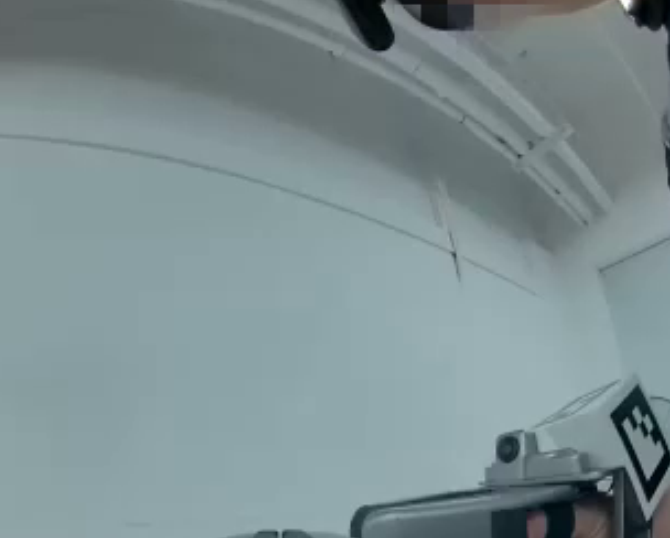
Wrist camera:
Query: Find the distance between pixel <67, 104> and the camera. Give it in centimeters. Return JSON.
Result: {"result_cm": 93.4}
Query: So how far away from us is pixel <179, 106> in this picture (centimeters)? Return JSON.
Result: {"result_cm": 116.2}
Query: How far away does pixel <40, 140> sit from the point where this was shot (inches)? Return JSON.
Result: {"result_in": 32.6}
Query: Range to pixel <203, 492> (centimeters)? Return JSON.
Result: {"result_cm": 59.5}
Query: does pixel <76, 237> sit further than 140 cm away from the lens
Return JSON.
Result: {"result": false}
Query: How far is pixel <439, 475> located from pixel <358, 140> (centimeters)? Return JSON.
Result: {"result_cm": 143.3}
